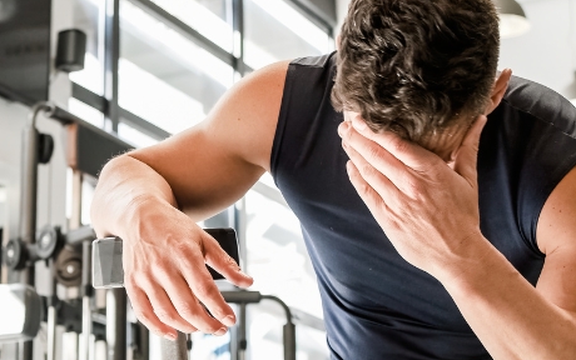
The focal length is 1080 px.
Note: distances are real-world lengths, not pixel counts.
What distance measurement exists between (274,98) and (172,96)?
5.25 m

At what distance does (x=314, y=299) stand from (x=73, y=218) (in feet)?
15.2

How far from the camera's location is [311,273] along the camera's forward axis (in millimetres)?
8262

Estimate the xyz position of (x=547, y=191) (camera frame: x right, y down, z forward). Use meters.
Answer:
(0.30, 0.01, 1.28)

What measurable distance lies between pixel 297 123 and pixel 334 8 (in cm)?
755

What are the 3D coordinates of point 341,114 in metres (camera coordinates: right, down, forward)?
(0.07, -0.08, 1.37)

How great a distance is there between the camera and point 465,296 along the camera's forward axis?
45.0 inches

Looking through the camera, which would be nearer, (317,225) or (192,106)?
(317,225)

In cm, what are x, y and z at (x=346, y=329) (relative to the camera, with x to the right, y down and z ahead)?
(8, 20, 147)

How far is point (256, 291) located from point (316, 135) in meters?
2.40

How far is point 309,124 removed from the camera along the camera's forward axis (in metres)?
1.40

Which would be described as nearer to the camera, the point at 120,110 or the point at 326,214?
the point at 326,214

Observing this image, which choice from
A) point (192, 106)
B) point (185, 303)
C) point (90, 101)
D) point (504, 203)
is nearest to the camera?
point (185, 303)

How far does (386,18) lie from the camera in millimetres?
1133

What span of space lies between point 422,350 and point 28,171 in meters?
2.42

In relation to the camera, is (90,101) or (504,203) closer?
(504,203)

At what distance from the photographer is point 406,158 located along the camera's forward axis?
3.66 ft

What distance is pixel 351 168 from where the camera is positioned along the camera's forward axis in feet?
3.87

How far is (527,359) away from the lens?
1.14 m

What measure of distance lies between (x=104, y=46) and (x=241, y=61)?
1566mm

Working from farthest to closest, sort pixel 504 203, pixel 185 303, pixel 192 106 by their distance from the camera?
pixel 192 106
pixel 504 203
pixel 185 303

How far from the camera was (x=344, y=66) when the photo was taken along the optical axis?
3.84 feet

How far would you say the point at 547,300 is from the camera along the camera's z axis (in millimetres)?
1145
